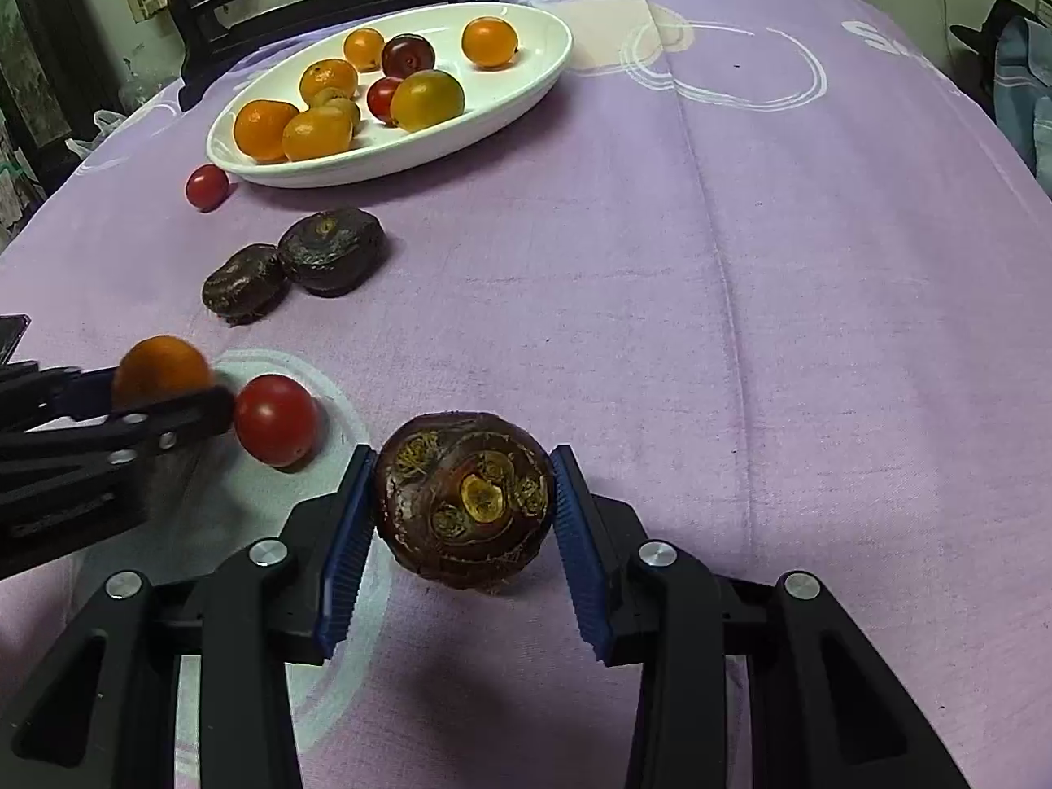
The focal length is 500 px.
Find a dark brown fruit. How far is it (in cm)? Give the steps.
Location: (464, 484)
Edge pixels: (374, 500), (552, 500)
Apparent span = 552 - 374 = 178 px
Physical span ≈ 3.9 cm
Distance from the camera = focal length · physical span / apparent span = 500 · 3.9 / 178 = 11.0 cm
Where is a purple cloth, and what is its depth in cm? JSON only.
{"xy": [757, 267], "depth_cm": 17.0}
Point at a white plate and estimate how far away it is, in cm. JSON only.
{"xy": [536, 32], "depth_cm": 31.2}
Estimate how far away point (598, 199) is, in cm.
21.6
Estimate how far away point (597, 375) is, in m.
0.162
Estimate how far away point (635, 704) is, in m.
0.097
